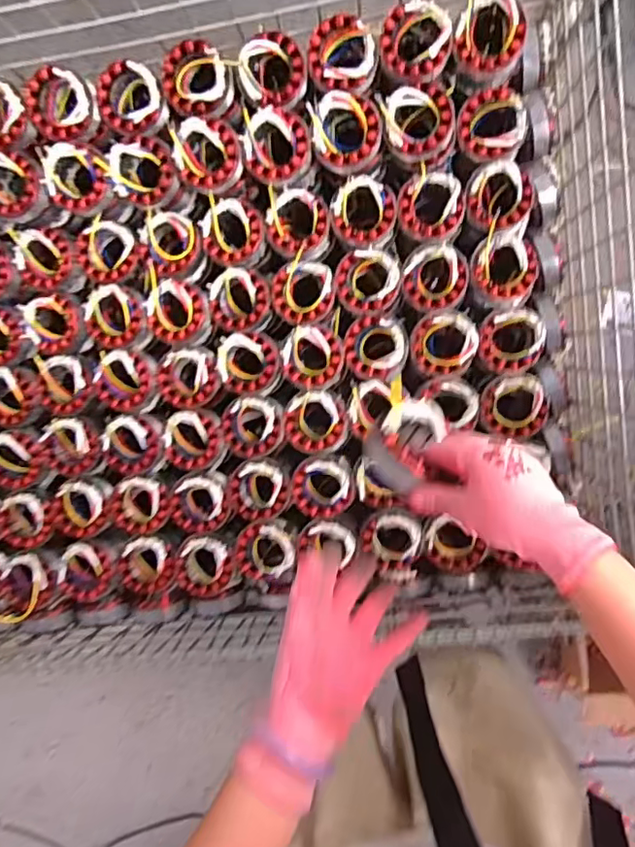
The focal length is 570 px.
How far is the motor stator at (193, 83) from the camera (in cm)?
71.9
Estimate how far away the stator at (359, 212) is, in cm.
77.3
